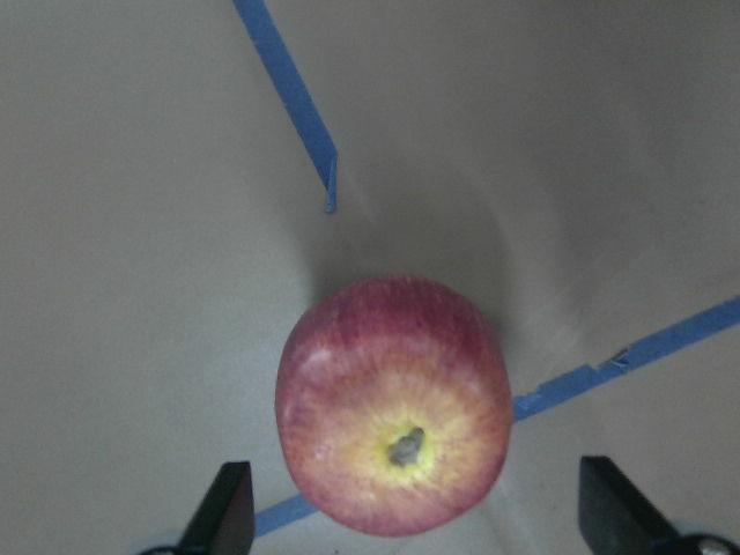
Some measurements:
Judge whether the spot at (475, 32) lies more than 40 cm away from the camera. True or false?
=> false
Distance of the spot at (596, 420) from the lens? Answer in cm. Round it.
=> The distance from the camera to the spot at (596, 420) is 21 cm.
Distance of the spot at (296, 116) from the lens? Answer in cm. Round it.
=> From where the picture was taken, the spot at (296, 116) is about 19 cm away.
